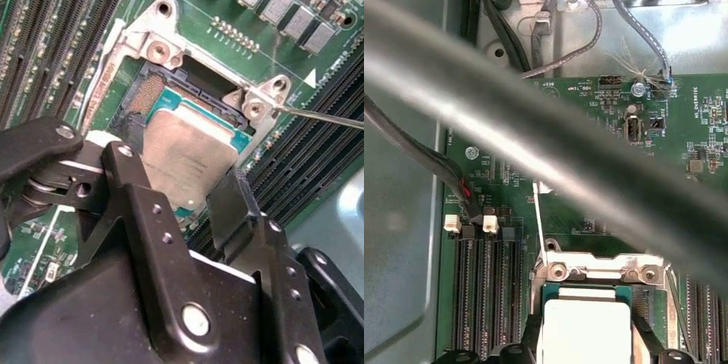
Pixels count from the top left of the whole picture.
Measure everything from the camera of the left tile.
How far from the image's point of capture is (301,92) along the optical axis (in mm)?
143

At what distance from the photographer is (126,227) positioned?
0.082 meters

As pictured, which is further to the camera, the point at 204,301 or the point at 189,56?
the point at 189,56

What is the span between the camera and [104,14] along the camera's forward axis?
118mm

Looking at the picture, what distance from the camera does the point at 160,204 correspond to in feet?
0.288

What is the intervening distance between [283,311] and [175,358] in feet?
0.110

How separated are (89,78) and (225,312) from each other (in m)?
0.101

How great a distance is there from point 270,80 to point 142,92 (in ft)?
0.172

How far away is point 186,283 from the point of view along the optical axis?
2.70 inches

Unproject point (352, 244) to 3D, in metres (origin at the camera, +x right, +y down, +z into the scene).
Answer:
(0.078, 0.029, 0.158)

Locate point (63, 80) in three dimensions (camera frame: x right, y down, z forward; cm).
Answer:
(-4.7, -4.1, 12.9)

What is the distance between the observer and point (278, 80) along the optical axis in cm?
14.0

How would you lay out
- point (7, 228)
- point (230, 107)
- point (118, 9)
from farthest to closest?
point (230, 107) → point (118, 9) → point (7, 228)

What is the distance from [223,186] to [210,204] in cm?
1.1

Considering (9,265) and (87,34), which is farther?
(9,265)

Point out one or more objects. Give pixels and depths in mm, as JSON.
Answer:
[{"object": "chip", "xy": [192, 153], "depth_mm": 143}]

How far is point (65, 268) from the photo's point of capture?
19.5cm

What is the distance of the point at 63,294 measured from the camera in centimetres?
5.9
